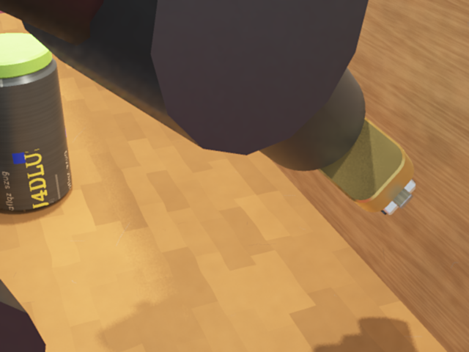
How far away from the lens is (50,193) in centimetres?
64.0

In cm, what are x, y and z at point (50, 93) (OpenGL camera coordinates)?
(-16.8, 7.5, -60.2)

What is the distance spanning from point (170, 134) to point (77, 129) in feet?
0.372

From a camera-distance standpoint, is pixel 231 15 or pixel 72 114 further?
pixel 72 114

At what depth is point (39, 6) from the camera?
0.194 meters

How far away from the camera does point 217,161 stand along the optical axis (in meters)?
0.732

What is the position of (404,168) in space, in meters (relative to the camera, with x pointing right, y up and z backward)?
(0.087, 0.004, -0.340)

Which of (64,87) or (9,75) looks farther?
(64,87)

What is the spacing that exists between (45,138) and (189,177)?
160 mm

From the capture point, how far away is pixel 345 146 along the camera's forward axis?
1.116 ft

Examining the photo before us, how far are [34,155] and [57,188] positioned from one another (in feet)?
0.153

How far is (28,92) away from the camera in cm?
58.1

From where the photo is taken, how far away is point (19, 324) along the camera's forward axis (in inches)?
10.09

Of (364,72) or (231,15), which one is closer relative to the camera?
(231,15)

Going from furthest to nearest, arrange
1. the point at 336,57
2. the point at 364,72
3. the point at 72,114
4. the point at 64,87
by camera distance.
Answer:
the point at 64,87 → the point at 72,114 → the point at 364,72 → the point at 336,57

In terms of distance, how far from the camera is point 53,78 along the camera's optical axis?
0.602m

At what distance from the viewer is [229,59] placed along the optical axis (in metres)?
0.198

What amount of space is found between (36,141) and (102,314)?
0.182 metres

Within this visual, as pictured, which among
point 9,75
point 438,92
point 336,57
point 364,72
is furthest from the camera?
point 9,75

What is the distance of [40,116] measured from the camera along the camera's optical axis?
1.967 ft

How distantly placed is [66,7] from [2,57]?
412mm

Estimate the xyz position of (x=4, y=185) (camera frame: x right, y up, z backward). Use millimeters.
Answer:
(-216, -9, -620)

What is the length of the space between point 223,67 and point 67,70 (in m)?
0.806
